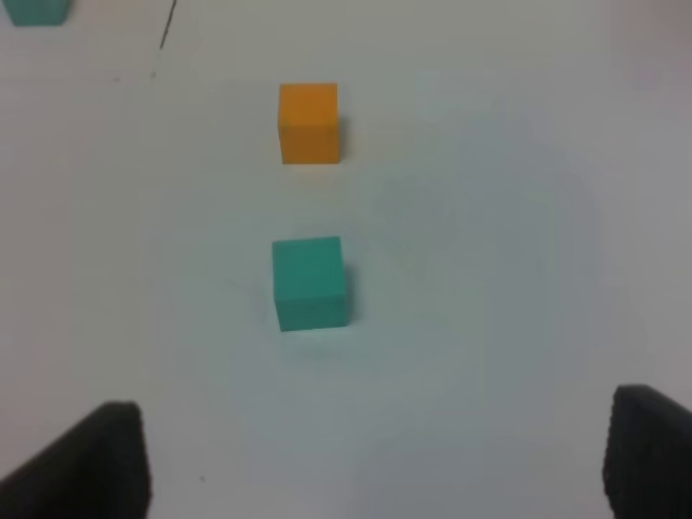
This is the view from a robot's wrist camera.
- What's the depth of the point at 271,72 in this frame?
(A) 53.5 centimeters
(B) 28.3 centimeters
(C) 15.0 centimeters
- (A)
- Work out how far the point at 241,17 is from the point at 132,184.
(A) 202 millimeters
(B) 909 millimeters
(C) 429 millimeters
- (A)
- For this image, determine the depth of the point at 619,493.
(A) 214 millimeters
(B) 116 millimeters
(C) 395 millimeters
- (B)
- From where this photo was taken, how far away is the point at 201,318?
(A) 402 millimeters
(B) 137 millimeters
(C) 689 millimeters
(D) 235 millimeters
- (A)
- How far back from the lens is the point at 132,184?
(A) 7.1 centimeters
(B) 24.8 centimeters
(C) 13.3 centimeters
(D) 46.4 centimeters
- (D)
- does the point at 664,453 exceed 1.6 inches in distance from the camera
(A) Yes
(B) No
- (A)
